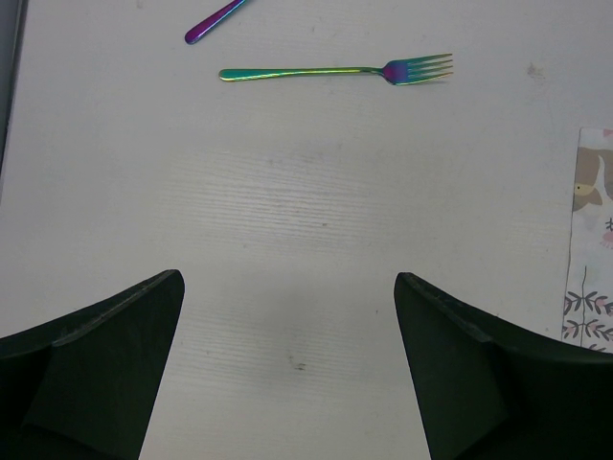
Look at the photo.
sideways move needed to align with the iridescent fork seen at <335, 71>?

right by 0.03 m

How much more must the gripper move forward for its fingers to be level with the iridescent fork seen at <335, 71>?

0.26 m

